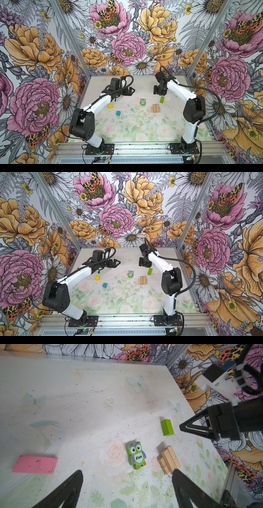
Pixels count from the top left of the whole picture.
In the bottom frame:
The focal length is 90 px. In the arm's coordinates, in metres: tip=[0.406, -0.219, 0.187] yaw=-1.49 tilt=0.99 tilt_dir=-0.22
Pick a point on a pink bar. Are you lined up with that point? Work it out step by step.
Pink bar: at (34, 464)
Going straight down, the gripper lands at: (98, 473)
Gap right in the picture ≈ -0.126 m
Gap up in the picture ≈ 0.016 m
Picture right, in the arm's axes = (cos(yaw), sin(yaw)) = (cos(-1.49), sin(-1.49)) = (0.081, -0.997)
Picture up, in the arm's axes = (-sin(yaw), cos(yaw)) = (0.997, 0.081)
Move = gap right × picture right + gap up × picture up = -0.126 × (0.081, -0.997) + 0.016 × (0.997, 0.081) = (0.006, 0.127) m
Target = tip + move = (0.406, -0.219) + (0.006, 0.127) = (0.412, -0.092) m
Length of the move = √(0.006² + 0.127²) = 0.127 m
Lined up (within 0.02 m)? 0.127 ≥ 0.02, so no
